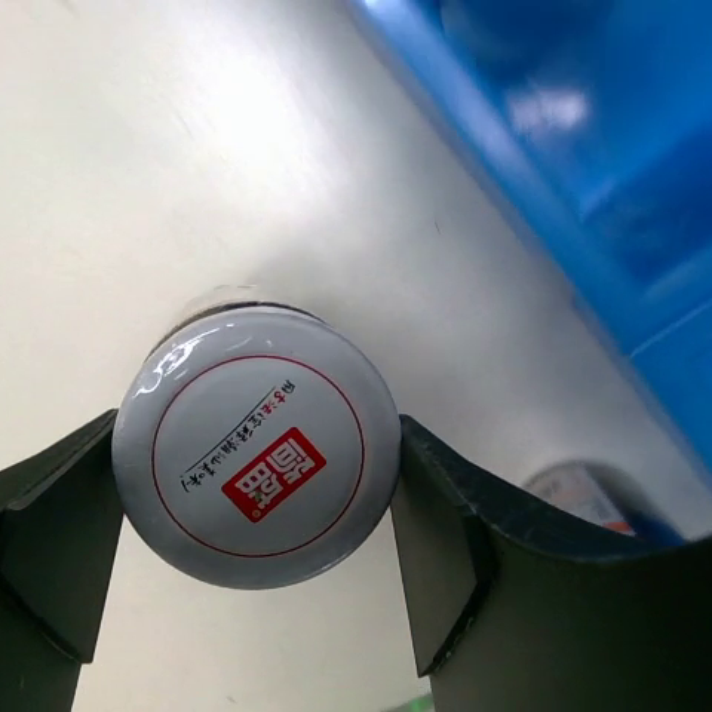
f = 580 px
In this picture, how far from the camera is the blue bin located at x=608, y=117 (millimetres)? About 230mm.
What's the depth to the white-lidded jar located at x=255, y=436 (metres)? About 0.116m.
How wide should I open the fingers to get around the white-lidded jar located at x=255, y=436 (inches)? About 2.3in.
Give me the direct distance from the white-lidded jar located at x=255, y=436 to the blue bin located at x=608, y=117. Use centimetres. About 20.9cm.
